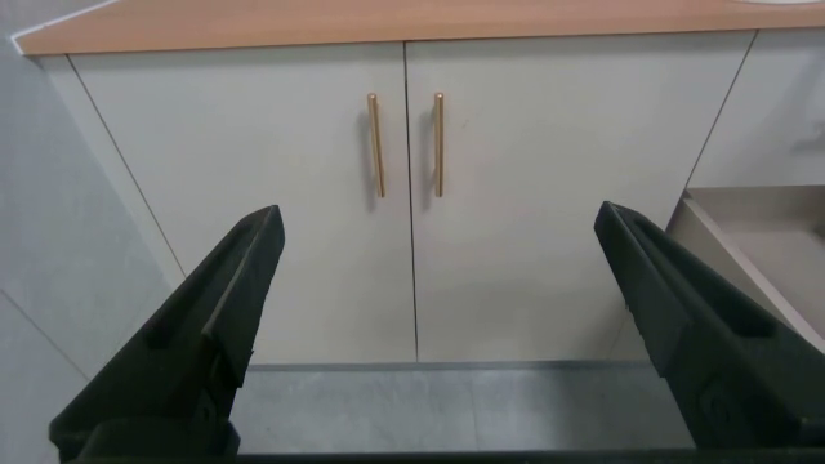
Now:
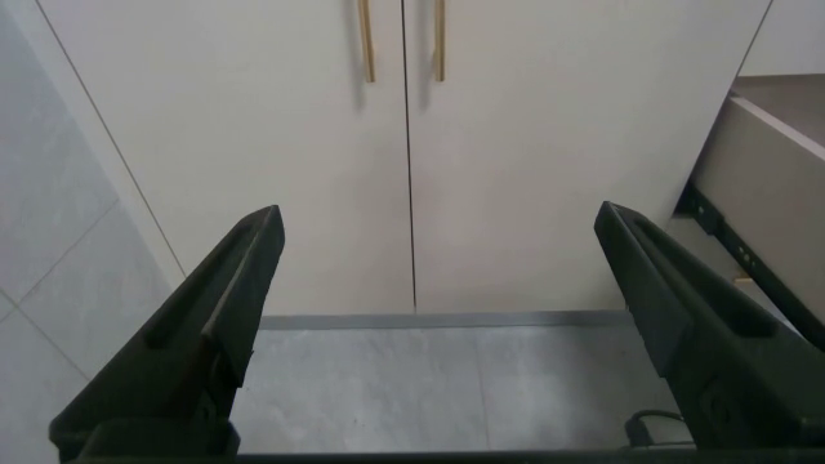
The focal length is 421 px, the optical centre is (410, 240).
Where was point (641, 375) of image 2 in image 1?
[617, 416]
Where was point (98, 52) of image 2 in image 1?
[152, 169]
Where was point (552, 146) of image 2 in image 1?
[534, 237]
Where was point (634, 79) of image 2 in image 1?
[602, 189]
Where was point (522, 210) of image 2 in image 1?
[510, 284]
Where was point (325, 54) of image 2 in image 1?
[342, 172]
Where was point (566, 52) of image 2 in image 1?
[544, 170]
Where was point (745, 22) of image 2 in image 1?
[691, 150]
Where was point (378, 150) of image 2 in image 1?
[386, 240]
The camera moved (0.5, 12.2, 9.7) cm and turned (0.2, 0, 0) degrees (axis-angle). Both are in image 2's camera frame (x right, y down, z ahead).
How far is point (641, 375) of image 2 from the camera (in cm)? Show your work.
In image 1: (617, 416)
Lens distortion: small
Corrected for the turn = (617, 416) rotated by (-0.2, 0, 0) degrees = (617, 418)
Disparity in y = 418 - 375 = 43 px
Pixels from centre = 418 - 240 = 178 px
Depth = (focal length * move down - pixels from centre * move ahead) / disparity = (421 * 12.2 - 178 * 9.7) / 43 = (5136.2 - 1726.6) / 43 = 3409.6 / 43 = 79.3 cm
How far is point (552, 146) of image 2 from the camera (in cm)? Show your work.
In image 1: (534, 237)
Lens distortion: small
Corrected for the turn = (534, 237) rotated by (-0.2, 0, 0) degrees = (534, 238)
Disparity in y = 238 - 146 = 92 px
Pixels from centre = 238 - 240 = -2 px
Depth = (focal length * move down - pixels from centre * move ahead) / disparity = (421 * 12.2 - (-2) * 9.7) / 92 = (5136.2 - (-19.4)) / 92 = 5155.6 / 92 = 56.0 cm
